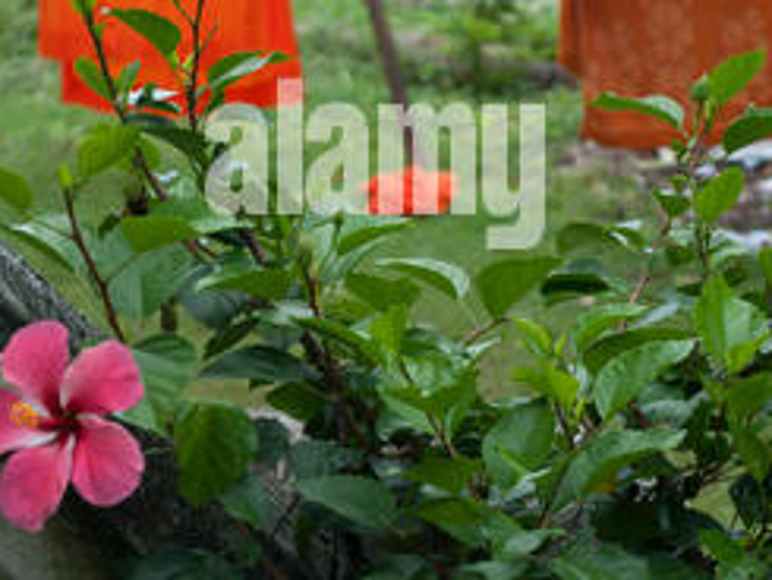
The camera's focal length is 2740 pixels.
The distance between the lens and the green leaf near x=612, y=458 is 1.6 m.
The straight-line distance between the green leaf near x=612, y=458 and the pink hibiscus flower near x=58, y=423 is 0.3 m.
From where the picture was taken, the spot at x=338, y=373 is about 1.7 m away.
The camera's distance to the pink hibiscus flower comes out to 1.6 m.
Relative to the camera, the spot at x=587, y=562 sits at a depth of 1.6 m.
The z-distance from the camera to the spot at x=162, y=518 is 1.6 m.
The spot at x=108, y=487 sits 1.6 m from the camera.
